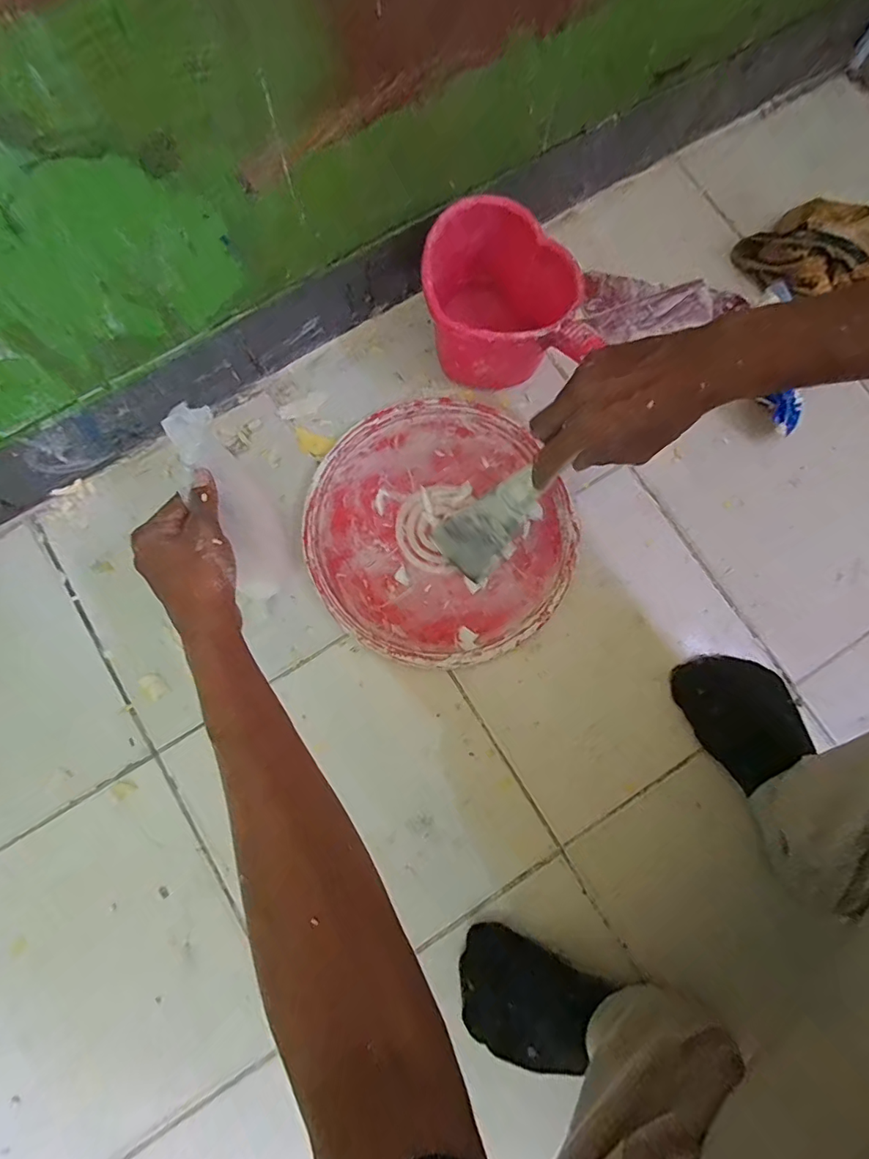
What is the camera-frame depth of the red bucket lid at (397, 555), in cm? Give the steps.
Edges: (301, 534), (579, 534)
True size across the line of sight ≈ 30.4 cm
Size in pixels = 579 − 301 = 278 px
Focal length ≈ 500 px
Depth = focal length × true size ÷ size in pixels = 500 × 30.4 ÷ 278 = 54.7 cm
